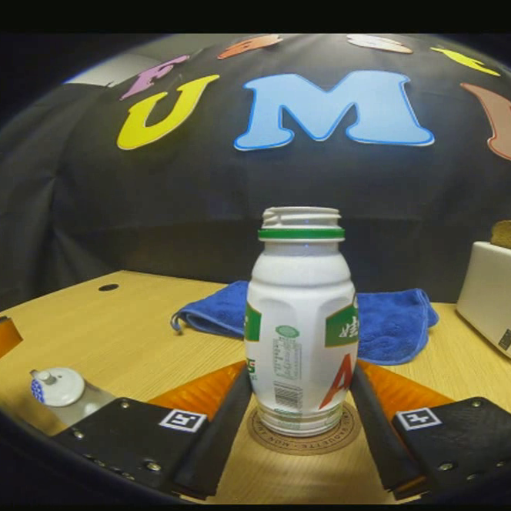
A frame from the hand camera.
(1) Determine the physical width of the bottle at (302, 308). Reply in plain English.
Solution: Just about 0.056 m.
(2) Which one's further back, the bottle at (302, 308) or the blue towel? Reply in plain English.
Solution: The blue towel is farther.
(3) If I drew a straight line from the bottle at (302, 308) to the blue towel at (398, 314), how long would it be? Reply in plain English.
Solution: About 0.263 m.
